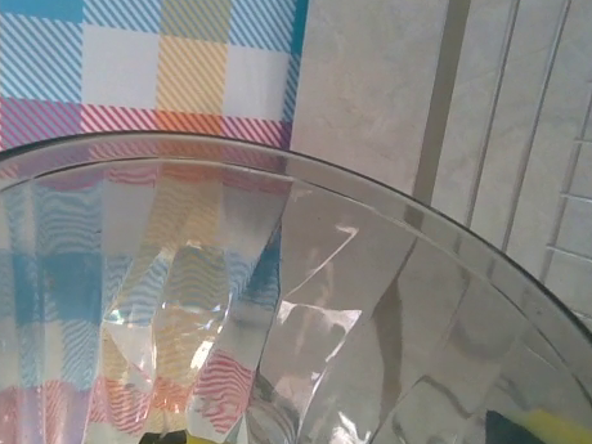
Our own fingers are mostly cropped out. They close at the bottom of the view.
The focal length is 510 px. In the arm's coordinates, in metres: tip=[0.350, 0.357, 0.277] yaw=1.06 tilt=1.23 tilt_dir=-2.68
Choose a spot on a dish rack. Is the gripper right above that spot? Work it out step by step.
Dish rack: at (556, 191)
Spot straight below the gripper: right of the image
Offset right in the image ≈ -0.116 m
Offset up in the image ≈ 0.091 m
Image right, in the arm's axes = (cos(yaw), sin(yaw)) = (cos(1.06), sin(1.06)) = (0.489, 0.872)
Image up, in the arm's axes = (-sin(yaw), cos(yaw)) = (-0.872, 0.489)
Move = offset right × image right + offset up × image up = -0.116 × (0.489, 0.872) + 0.091 × (-0.872, 0.489) = (-0.136, -0.057) m
Target = tip + move = (0.350, 0.357) + (-0.136, -0.057) = (0.214, 0.300) m
Distance to move = √((-0.136)² + (-0.057)²) = 0.147 m
Lined up (within 0.02 m)? 0.147 ≥ 0.02, so no
